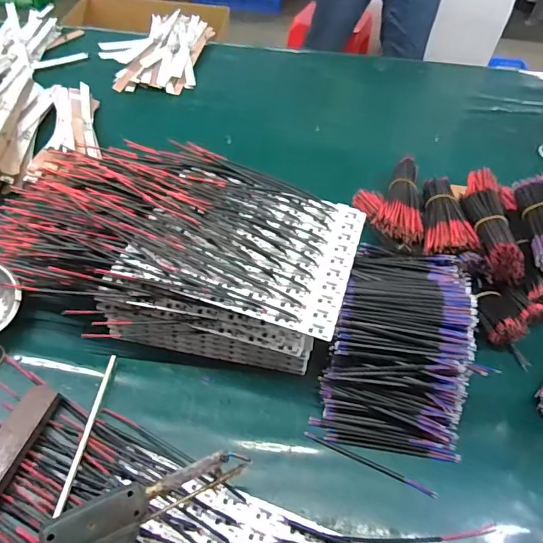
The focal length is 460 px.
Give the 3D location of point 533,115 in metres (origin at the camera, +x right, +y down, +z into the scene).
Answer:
(0.530, -0.316, 0.979)

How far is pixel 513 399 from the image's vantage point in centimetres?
55.4

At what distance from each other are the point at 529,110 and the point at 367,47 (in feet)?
3.42

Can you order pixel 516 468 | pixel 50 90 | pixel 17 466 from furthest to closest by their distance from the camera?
pixel 50 90, pixel 516 468, pixel 17 466

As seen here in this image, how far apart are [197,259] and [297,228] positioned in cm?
12.6

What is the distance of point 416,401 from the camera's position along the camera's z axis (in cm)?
51.3

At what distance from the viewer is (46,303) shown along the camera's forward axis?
562mm

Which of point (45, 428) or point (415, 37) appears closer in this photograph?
point (45, 428)

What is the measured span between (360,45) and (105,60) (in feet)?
3.94

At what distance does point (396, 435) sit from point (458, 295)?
17.0 cm

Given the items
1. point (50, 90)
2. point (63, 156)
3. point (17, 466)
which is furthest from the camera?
point (50, 90)

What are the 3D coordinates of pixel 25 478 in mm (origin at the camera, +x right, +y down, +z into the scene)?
(-245, 206, 437)

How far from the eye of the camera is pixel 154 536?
41.9 cm

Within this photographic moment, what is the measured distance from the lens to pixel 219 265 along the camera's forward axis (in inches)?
19.66

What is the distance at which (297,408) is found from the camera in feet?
1.72

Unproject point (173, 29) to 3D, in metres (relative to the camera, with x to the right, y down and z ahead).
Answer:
(-0.222, -0.540, 1.029)

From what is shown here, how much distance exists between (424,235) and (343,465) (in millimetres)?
336

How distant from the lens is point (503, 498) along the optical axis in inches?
18.85

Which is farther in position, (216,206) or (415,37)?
(415,37)

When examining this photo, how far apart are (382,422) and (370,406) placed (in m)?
0.02

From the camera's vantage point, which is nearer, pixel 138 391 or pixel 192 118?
pixel 138 391

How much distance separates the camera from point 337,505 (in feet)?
1.50

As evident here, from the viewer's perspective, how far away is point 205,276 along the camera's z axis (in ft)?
1.60
